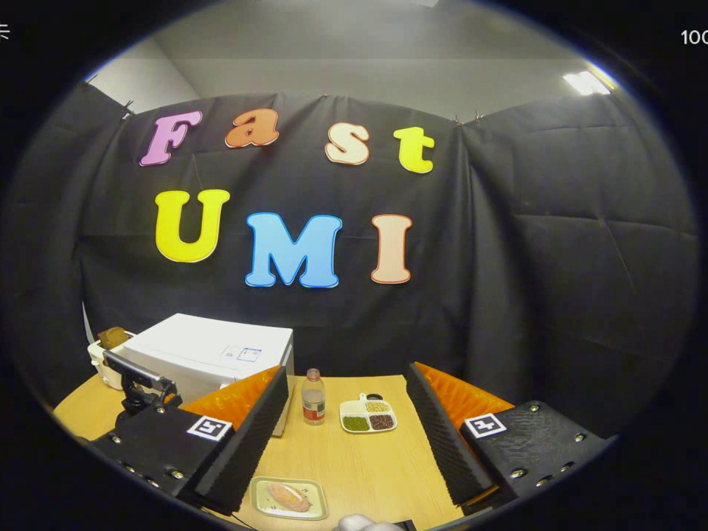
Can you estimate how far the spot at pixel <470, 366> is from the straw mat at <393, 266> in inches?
The camera can't see the straw mat from here.
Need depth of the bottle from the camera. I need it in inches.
18.9 inches
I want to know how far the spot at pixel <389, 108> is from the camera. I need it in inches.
33.7 inches
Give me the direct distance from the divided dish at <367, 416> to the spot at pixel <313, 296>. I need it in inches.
20.1 inches
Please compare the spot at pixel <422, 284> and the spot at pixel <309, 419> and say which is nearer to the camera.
the spot at pixel <309, 419>
